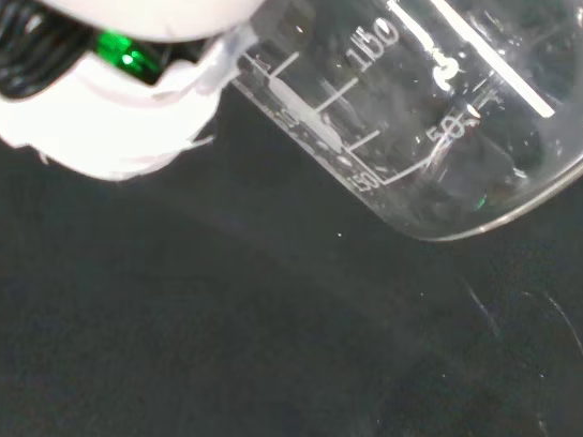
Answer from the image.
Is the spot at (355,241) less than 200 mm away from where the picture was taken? No
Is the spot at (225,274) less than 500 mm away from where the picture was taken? Yes
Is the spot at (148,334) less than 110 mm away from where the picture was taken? No
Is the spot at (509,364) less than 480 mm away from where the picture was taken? Yes
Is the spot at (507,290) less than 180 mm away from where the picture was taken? No
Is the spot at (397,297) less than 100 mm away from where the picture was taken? No
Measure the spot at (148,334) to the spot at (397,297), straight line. About 101 mm
